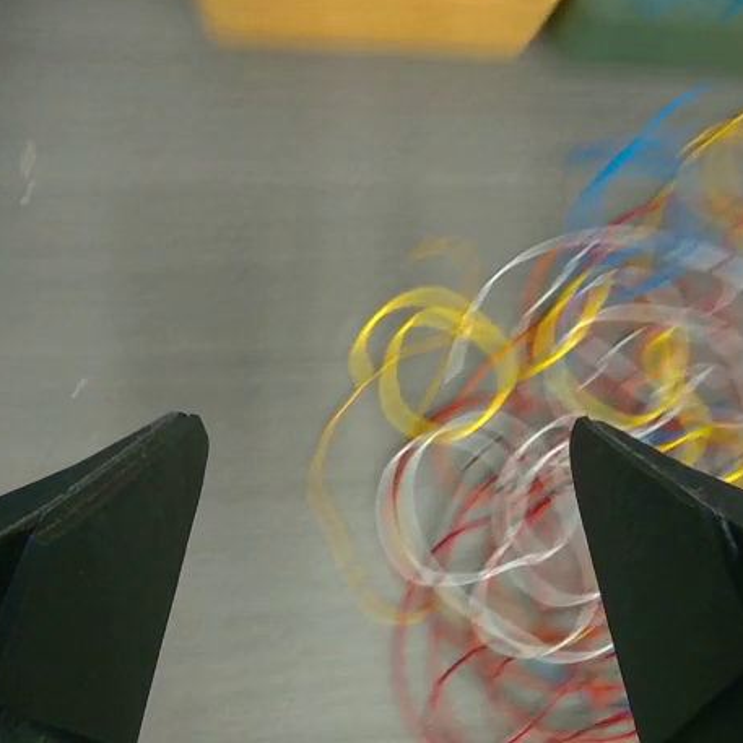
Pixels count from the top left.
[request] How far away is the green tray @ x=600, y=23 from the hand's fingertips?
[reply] Roughly 26.9 centimeters
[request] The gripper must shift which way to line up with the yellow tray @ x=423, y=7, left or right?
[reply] Right
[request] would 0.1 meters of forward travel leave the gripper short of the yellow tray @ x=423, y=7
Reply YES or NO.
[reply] YES
